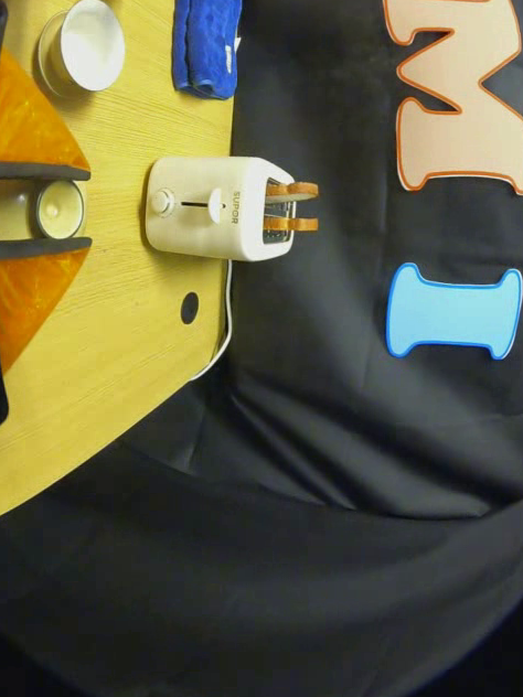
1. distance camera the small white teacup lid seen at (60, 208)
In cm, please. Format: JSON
{"answer_cm": 11.0}
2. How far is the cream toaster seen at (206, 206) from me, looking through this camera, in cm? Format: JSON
{"answer_cm": 37.2}
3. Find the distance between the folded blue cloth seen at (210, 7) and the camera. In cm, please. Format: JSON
{"answer_cm": 34.5}
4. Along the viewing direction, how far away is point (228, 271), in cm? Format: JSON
{"answer_cm": 65.6}
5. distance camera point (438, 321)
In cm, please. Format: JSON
{"answer_cm": 54.7}
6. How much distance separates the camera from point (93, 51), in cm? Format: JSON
{"answer_cm": 19.0}
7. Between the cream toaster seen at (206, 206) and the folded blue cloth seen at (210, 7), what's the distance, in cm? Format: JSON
{"answer_cm": 34.9}
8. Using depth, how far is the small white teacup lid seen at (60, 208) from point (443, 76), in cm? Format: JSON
{"answer_cm": 63.8}
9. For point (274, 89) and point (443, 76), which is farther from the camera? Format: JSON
{"answer": "point (274, 89)"}
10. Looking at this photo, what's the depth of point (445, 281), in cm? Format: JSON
{"answer_cm": 52.8}
